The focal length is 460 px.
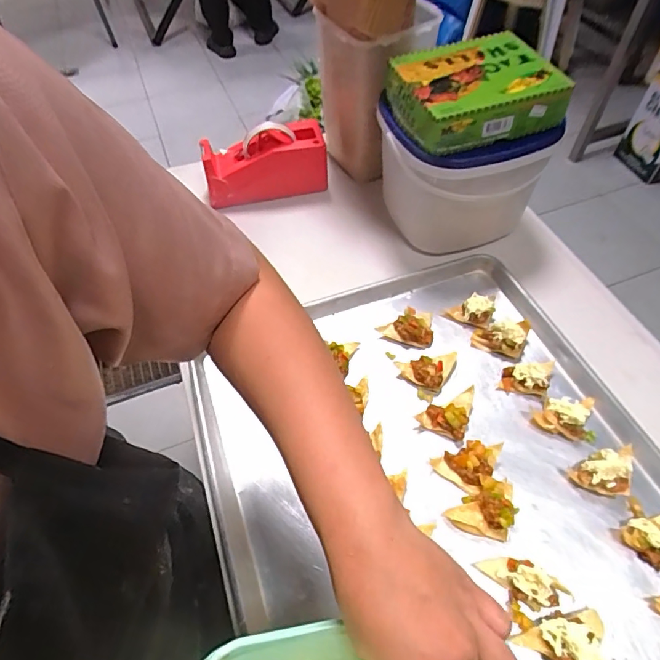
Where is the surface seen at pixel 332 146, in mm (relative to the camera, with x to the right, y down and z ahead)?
(5, -347, 863)

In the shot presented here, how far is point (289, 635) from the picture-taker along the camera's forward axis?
0.918 feet

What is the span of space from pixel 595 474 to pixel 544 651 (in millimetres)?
176

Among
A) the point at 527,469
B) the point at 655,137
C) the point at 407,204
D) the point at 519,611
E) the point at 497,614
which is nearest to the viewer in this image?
the point at 497,614

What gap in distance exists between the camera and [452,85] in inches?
21.98

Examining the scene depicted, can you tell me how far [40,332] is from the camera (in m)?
0.171

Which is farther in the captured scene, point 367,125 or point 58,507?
point 367,125

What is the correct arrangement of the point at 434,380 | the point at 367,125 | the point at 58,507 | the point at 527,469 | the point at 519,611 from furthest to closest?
the point at 367,125 > the point at 434,380 > the point at 527,469 > the point at 519,611 > the point at 58,507

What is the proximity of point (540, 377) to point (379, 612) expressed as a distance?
1.274 feet

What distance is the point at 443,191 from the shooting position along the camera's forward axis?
594mm

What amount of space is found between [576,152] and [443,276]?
180.7cm

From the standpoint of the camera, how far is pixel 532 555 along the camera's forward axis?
1.498ft

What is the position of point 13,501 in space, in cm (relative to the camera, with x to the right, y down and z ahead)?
(-11.2, 6.1, 16.2)

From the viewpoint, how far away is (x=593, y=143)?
2005 millimetres

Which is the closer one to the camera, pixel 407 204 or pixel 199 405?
pixel 199 405

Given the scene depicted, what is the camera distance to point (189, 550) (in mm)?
436

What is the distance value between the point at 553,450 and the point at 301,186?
0.556 m

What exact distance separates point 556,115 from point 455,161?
13.8 centimetres

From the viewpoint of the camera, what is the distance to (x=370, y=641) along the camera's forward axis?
0.245 metres

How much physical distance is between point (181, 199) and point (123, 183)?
0.049 m

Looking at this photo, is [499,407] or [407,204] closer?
[499,407]

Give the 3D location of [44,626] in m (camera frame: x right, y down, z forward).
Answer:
(-0.101, 0.105, 0.162)

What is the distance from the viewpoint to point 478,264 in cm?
68.0
